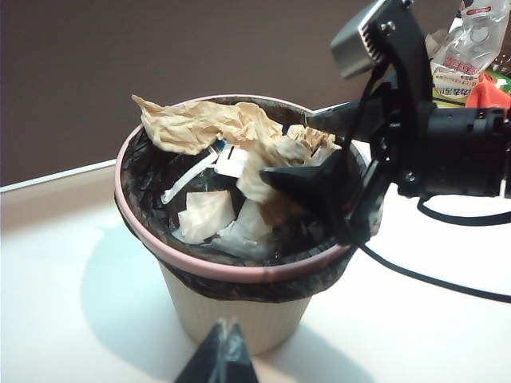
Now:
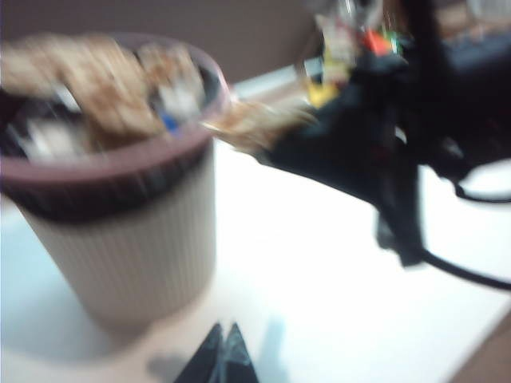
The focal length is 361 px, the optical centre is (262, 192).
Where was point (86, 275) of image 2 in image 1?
[204, 322]
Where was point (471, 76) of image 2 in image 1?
moved
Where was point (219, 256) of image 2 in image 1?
hidden
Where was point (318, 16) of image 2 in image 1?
[428, 38]
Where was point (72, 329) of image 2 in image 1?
[170, 351]
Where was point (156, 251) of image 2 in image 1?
[275, 317]
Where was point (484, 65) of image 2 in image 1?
moved
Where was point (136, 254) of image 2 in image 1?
[258, 319]
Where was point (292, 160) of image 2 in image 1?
moved
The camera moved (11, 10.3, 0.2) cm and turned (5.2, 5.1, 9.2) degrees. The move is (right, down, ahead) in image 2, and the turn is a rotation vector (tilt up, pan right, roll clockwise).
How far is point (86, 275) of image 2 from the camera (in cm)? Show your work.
Match in image 1: (204, 322)
Lens distortion: small
Without the rotation = (204, 322) rotated by (-5.2, -5.1, -9.2) degrees = (193, 374)
Disparity in x = 193 - 86 = 107 px
Pixels from centre = 193 - 262 = -69 px
Depth = (focal length * move right - pixels from centre * move ahead) / disparity = (361 * 11 - (-69) * 0.2) / 107 = (3971 - (-13.8)) / 107 = 3984.8 / 107 = 37.2 cm
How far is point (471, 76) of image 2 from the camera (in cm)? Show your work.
Match in image 1: it moved, so can't triangulate
Depth by eye: about 15.6 cm
